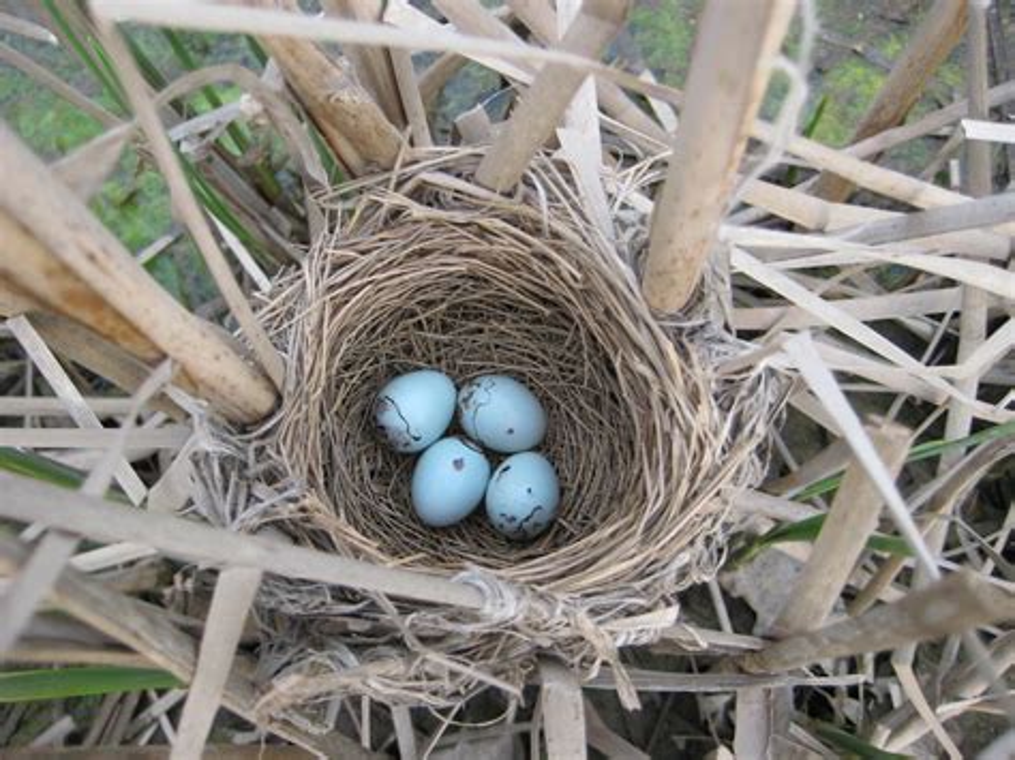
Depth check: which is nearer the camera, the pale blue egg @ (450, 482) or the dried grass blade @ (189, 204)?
The dried grass blade.
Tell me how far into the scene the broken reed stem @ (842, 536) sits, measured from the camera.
34 cm.
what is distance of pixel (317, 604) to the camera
36 cm.
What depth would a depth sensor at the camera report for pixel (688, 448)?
37 cm.
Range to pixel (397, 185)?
40 cm.
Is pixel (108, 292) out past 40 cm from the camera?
No.
